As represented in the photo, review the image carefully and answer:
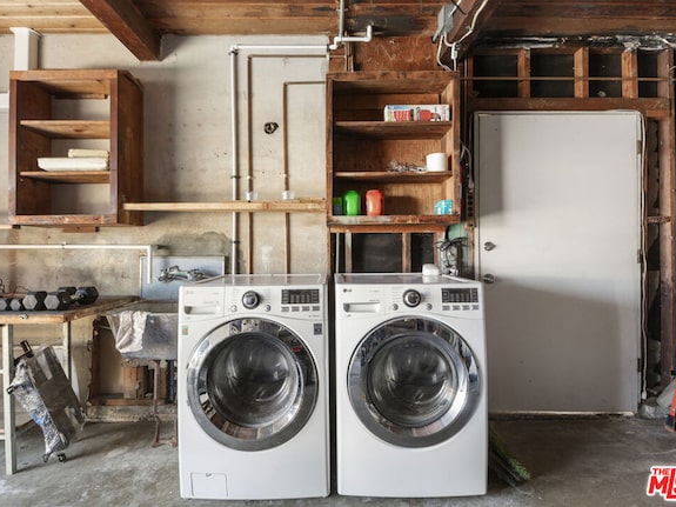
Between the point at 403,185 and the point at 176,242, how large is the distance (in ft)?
5.20

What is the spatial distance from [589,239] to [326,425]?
2052 millimetres

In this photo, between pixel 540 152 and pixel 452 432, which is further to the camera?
pixel 540 152

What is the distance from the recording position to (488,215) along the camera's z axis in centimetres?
241

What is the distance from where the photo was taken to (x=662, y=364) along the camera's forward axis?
8.28ft

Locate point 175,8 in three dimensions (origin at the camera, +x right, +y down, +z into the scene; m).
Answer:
(-0.99, -1.49, 2.19)

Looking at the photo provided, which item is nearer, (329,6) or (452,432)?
(452,432)

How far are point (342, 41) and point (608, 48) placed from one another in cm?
180

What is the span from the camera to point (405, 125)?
2.14m

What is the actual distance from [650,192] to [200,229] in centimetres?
306

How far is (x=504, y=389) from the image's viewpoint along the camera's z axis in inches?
94.9

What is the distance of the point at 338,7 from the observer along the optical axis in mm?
2220

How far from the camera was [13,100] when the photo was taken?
212cm

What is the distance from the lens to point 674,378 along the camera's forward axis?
246cm

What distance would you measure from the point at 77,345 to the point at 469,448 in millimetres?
2487

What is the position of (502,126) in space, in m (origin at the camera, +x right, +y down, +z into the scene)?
(1.07, -0.83, 2.42)

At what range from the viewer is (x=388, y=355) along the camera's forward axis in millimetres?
1682

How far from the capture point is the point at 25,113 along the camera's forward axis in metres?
2.18

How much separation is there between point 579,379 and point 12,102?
3.92 m

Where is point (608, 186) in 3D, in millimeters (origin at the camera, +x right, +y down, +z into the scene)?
(1754, -435, 2421)
